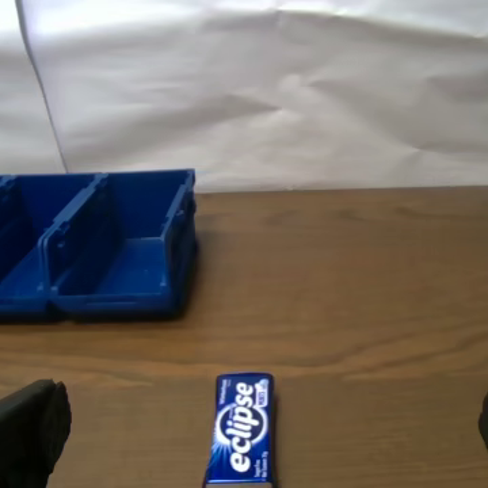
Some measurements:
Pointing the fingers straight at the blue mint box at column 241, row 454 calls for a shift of 2.3 cm to the left and 14.4 cm down.
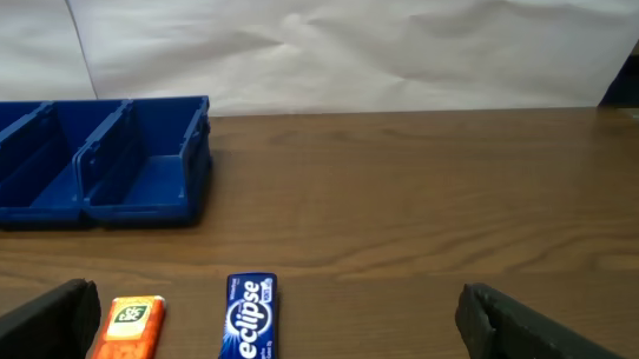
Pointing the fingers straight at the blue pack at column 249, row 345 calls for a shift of 2.3 cm to the left and 14.4 cm down.
